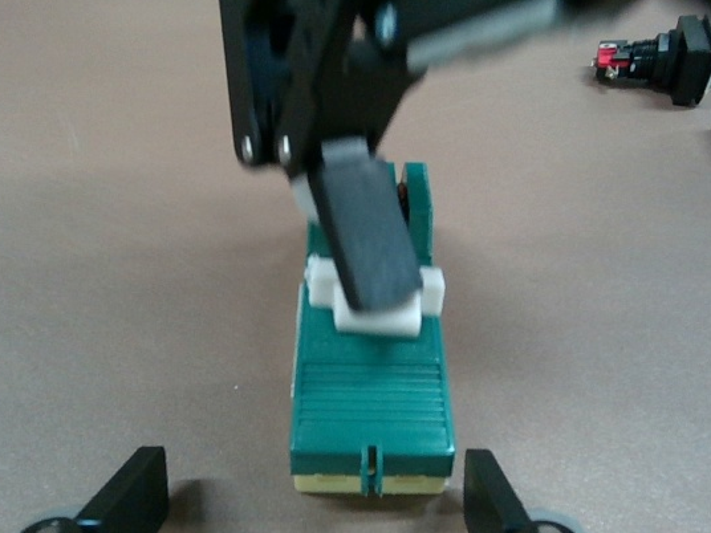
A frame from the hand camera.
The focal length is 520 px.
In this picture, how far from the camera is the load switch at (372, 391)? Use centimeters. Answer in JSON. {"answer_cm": 13.9}
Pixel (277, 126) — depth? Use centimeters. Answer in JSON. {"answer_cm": 13.5}
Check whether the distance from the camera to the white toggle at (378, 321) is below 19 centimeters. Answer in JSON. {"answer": true}
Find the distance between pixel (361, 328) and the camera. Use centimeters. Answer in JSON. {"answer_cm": 14.8}
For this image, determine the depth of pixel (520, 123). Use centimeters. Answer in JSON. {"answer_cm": 29.1}
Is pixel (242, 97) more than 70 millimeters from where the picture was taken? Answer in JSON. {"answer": true}
